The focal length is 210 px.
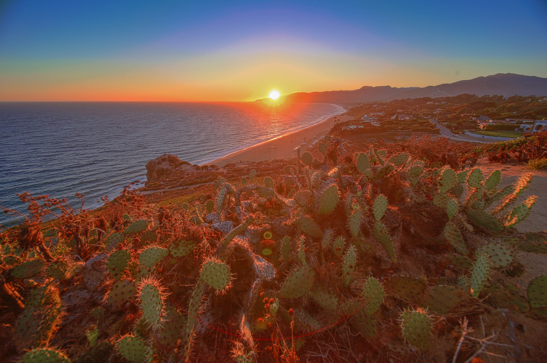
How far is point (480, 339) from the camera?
6.47 feet

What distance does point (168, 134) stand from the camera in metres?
65.9

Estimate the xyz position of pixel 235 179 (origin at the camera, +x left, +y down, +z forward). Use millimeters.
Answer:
(5021, -317, 26875)

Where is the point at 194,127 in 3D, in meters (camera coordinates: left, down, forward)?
(30.63, -20.96, 79.62)

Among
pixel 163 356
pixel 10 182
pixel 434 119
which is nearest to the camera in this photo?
pixel 163 356

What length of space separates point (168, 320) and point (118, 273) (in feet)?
4.07

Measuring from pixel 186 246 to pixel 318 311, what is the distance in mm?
1982

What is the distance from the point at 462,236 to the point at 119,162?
4864cm

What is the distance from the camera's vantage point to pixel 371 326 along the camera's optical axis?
7.54 ft

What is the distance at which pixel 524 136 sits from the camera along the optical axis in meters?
11.1

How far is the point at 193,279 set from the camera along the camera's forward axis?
284 centimetres

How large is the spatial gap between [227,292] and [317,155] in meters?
27.3

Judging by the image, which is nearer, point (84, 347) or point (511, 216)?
point (84, 347)

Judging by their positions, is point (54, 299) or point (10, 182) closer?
point (54, 299)

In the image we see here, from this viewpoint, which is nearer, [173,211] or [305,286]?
[305,286]

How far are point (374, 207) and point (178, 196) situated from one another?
76.3 feet

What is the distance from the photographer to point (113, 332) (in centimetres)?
238

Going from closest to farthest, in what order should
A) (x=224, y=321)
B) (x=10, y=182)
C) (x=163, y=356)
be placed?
1. (x=163, y=356)
2. (x=224, y=321)
3. (x=10, y=182)

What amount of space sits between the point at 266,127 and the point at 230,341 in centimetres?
7894

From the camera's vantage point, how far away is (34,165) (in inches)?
1423

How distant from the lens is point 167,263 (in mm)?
2934

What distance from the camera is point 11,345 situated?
7.14ft

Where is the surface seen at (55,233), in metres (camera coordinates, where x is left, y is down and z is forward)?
(4.63, 1.10, 4.38)
